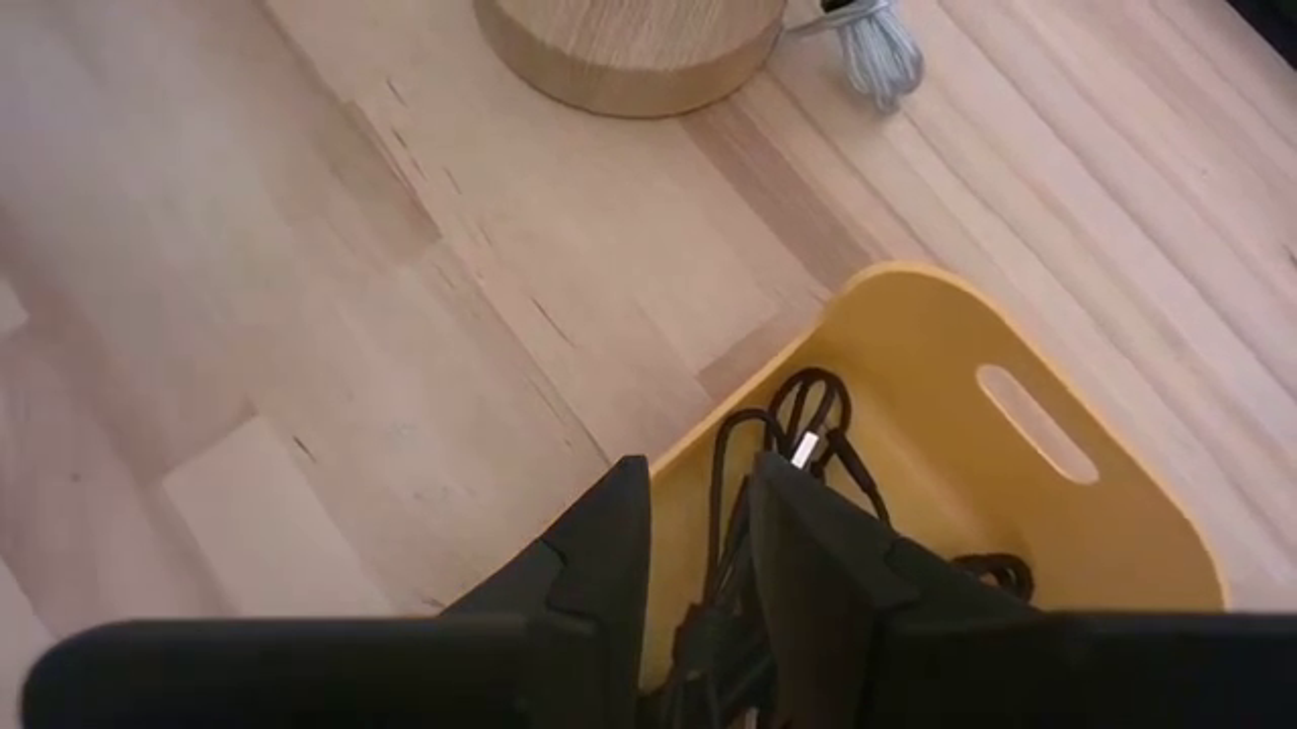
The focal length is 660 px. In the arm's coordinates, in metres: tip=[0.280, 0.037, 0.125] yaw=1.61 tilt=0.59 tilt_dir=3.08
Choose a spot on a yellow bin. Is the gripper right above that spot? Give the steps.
Yellow bin: at (1016, 478)
Spot straight below the gripper: (648, 502)
Error right in the image ≈ 0.124 m
Error up in the image ≈ 0.007 m
Image right, in the arm's axes = (cos(yaw), sin(yaw)) = (cos(1.61), sin(1.61)) = (-0.039, 0.999)
Image up, in the arm's axes = (-sin(yaw), cos(yaw)) = (-0.999, -0.039)
Move = error right · image right + error up · image up = 0.124 · (-0.039, 0.999) + 0.007 · (-0.999, -0.039) = (-0.012, 0.124) m
Goal = tip + move = (0.280, 0.037) + (-0.012, 0.124) = (0.268, 0.161) m
Length of the move = √((-0.012)² + 0.124²) = 0.125 m
Lined up (within 0.02 m)? 0.125 ≥ 0.02, so no
